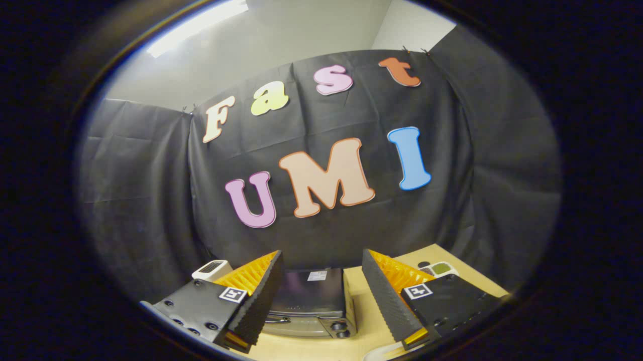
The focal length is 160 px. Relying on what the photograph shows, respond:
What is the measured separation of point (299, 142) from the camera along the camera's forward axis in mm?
689

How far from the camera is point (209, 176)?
31.04 inches

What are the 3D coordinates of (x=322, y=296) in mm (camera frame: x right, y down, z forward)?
(-7, 296, 306)

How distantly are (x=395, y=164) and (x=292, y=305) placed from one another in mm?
669

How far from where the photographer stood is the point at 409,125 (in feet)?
2.043

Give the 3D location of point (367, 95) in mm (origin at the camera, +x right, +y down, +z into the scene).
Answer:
(199, -493, 635)

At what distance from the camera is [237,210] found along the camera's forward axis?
0.771m

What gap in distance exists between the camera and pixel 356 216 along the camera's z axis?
0.682m

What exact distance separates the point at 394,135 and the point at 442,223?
0.544 metres

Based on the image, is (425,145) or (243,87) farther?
(243,87)

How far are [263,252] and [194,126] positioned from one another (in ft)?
3.532

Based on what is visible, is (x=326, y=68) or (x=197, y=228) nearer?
(x=326, y=68)

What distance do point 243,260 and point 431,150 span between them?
1.205m

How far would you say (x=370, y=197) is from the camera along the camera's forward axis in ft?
2.184

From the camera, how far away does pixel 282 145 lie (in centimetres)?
70.2

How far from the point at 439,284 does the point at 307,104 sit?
2.695 feet

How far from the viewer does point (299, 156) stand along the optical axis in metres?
0.684

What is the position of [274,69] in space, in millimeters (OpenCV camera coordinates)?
(-313, -825, 712)

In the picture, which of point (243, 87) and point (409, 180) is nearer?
point (409, 180)

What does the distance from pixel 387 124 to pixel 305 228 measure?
25.39 inches

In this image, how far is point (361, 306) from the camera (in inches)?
15.78
